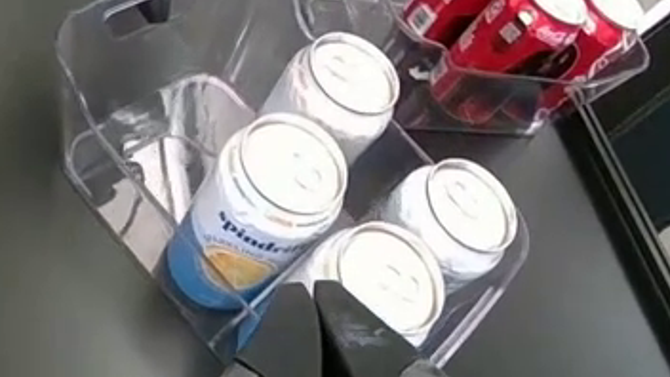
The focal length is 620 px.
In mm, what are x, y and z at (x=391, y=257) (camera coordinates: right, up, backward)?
(26, -34, -306)

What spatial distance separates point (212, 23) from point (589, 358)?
0.393m

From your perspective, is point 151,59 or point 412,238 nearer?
point 412,238

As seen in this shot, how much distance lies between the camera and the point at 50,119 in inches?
15.42

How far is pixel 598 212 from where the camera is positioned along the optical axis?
0.619 metres

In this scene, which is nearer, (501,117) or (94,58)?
(94,58)

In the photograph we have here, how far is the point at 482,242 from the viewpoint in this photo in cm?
34.6

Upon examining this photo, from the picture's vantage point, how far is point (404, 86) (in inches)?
22.37

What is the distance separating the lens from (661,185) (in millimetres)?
1686

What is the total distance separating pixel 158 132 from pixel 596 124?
1.464 ft

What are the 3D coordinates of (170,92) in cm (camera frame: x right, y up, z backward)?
(-12.2, 7.1, -44.5)

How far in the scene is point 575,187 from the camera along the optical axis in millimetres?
626

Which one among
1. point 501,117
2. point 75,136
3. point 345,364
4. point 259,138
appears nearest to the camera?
point 345,364

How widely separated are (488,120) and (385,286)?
0.320m

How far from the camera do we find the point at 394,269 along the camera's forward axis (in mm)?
304

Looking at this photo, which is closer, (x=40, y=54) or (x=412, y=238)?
(x=412, y=238)

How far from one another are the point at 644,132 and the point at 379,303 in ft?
4.679

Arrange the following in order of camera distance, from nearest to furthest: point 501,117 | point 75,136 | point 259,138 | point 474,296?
1. point 259,138
2. point 75,136
3. point 474,296
4. point 501,117

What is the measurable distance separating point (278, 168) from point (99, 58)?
0.696 ft

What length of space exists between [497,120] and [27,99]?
0.398 metres

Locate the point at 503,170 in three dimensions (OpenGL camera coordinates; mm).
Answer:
(148, 16, -589)

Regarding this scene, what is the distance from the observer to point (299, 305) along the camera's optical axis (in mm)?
94

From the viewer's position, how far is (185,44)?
0.464 meters
